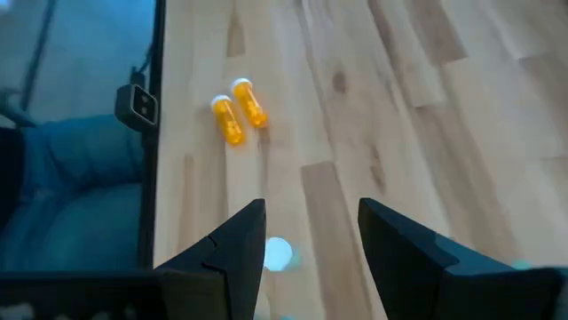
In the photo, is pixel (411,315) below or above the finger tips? Below.
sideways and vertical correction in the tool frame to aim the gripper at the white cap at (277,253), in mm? Left by 24 mm, down by 141 mm.
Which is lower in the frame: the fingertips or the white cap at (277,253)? The white cap at (277,253).
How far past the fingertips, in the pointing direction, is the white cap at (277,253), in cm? 15.1 cm.
